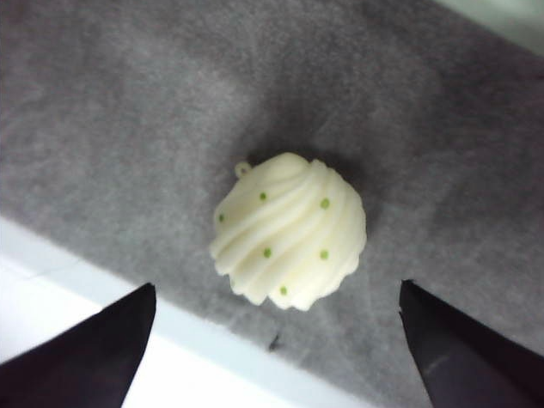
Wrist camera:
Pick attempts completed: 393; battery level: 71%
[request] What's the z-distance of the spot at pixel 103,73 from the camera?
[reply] around 5.8 inches
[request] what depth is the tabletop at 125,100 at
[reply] around 5.9 inches
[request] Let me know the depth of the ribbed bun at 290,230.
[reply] around 5.1 inches
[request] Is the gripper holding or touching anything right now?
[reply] No, nothing
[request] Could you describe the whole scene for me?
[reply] A pale, ribbed, bun-shaped object with small green dots and a little loop on one side rests on a grey surface. Two dark gripper fingers show at the bottom corners, open and apart. A bright white area lies along the lower left, and a pale strip crosses the upper right corner.
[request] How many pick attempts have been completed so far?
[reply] 393 pick attempts
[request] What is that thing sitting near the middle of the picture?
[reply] A ribbed, cream-coloured bun-like object
